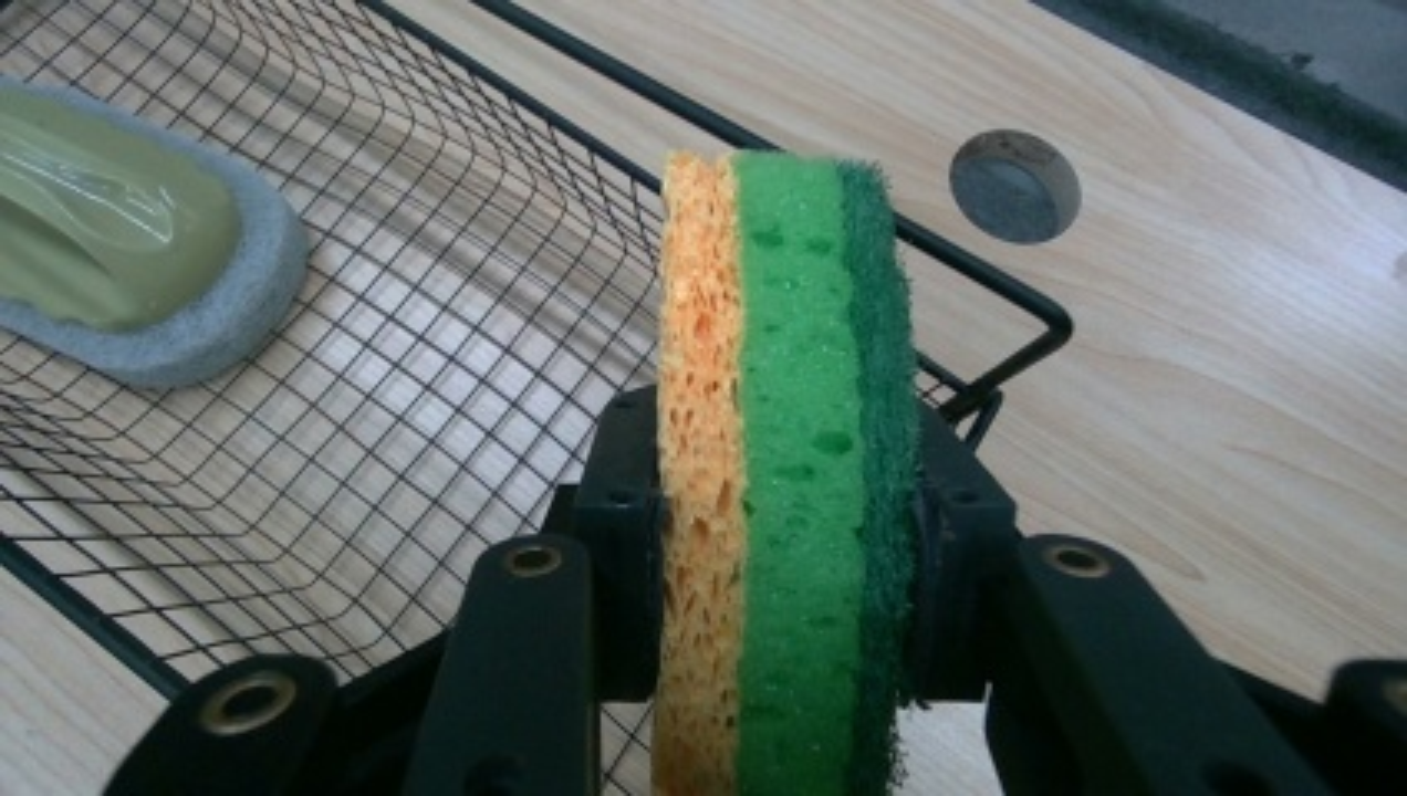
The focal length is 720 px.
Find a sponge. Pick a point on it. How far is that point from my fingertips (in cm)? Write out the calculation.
Where the fingertips would meet: at (759, 439), depth ≈ 11.2 cm
Sponge: at (788, 409), depth ≈ 7.5 cm
Ahead = object depth - fingertip depth = 7.5 - 11.2 = -3.7 cm
Right of the fingertips ≈ 0.0 cm
Down from the fingertips ≈ -0.5 cm
Distance = √(ahead² + right² + down²) = √((-3.7)² + 0.0² + (-0.5)²) = 3.7 cm
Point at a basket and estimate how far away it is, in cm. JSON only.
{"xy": [257, 512], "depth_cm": 22.0}
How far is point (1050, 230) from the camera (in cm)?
26.3
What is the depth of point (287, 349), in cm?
23.6
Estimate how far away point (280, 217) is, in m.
0.229
